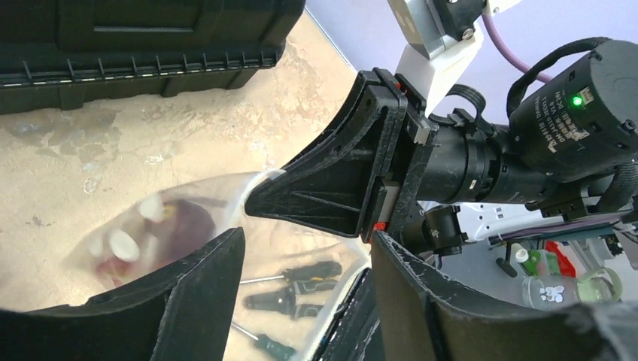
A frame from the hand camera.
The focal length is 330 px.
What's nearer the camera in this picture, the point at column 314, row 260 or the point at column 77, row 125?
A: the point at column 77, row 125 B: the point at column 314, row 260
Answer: A
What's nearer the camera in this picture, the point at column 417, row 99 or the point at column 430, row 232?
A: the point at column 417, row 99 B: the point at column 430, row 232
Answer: A
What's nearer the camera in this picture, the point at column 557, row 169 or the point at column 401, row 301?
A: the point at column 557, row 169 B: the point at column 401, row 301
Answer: B
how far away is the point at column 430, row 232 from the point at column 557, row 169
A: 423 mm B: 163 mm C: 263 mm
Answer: A
